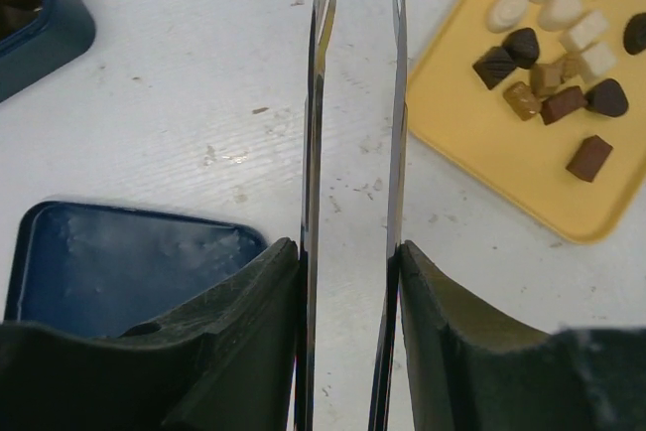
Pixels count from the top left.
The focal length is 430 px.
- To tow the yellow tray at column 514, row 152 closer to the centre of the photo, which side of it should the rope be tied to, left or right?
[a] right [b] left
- b
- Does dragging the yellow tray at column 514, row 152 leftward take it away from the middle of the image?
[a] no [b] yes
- a
